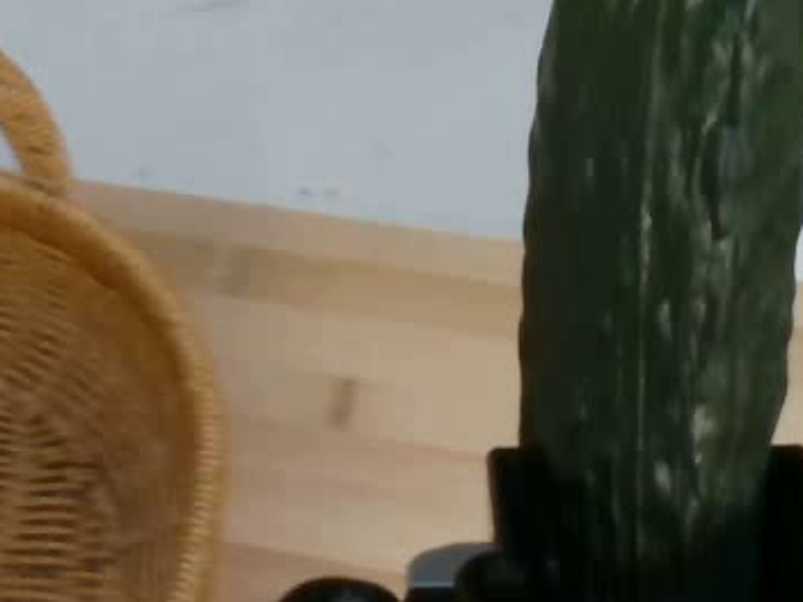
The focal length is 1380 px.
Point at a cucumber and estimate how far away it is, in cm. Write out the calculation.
Location: (666, 147)
Edge pixels: (524, 236), (795, 252)
Size in pixels = √((795 − 524)² + (252 − 236)²) = 271 px
Physical size ≈ 3.2 cm
Depth = focal length × physical size ÷ size in pixels = 1380 × 3.2 ÷ 271 = 16.3 cm
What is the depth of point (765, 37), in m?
0.151
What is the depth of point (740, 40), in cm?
15.1
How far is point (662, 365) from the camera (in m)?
0.158
